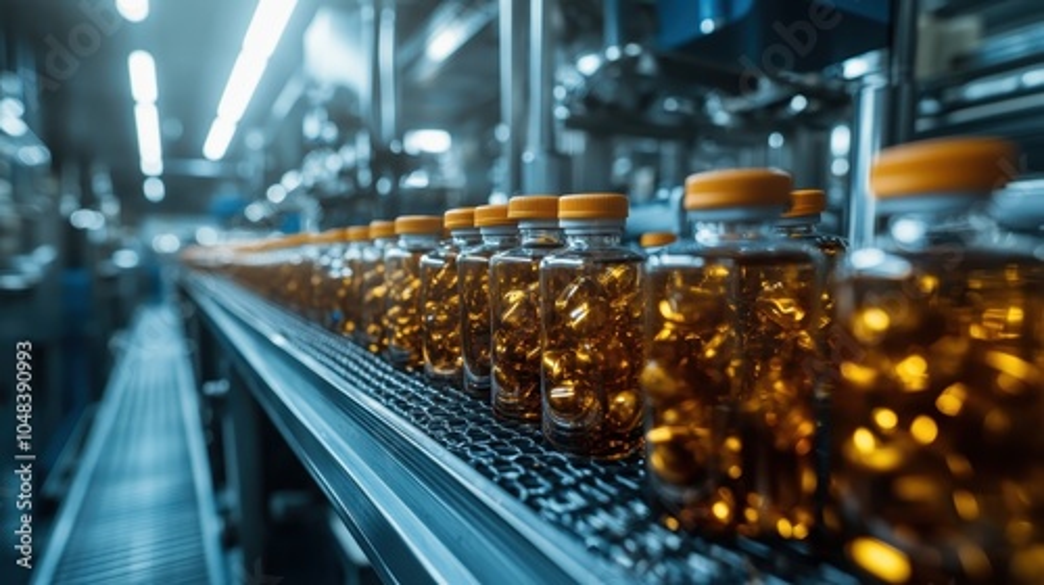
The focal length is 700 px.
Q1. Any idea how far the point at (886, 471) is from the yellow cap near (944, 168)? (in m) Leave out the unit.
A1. 0.084

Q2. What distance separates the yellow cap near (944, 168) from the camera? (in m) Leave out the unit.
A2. 0.186

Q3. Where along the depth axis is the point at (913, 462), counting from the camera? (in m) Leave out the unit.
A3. 0.192

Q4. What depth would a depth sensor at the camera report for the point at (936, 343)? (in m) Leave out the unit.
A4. 0.205

